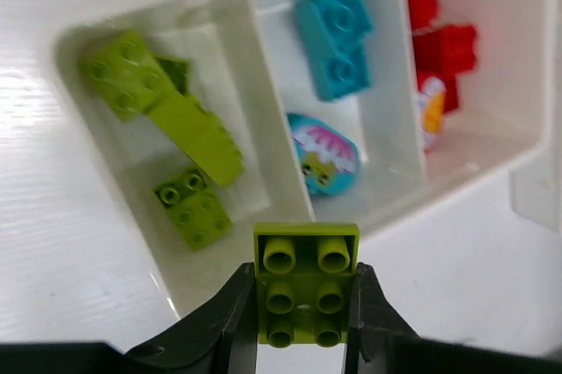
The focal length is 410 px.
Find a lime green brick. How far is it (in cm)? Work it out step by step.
Pixel: (124, 74)
Endpoints: (99, 94), (154, 57)
Size in the image = √((154 - 99)² + (94 - 57)²) = 66 px
Actual size ≈ 3.1 cm
Depth = focal length × actual size / size in the image = 410 × 3.1 / 66 = 19.3 cm
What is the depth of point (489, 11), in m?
0.266
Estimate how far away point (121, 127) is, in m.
0.231
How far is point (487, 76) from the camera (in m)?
0.288
